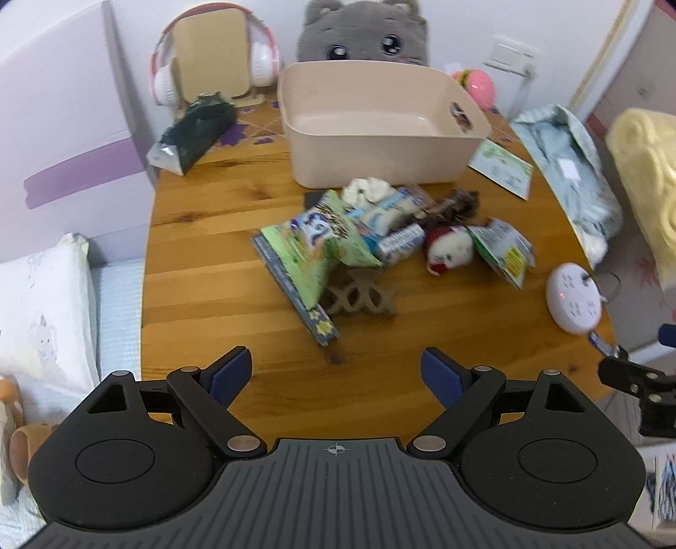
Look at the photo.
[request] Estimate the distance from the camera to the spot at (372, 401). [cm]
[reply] 34.5 centimeters
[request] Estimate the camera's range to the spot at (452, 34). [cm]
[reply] 41.9 centimeters
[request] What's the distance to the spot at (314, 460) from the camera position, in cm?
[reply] 5.7 centimeters
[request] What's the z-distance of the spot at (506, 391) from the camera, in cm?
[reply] 8.4 centimeters
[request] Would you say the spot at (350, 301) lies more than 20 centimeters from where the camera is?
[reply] Yes
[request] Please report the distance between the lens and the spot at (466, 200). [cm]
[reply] 42.4 centimeters
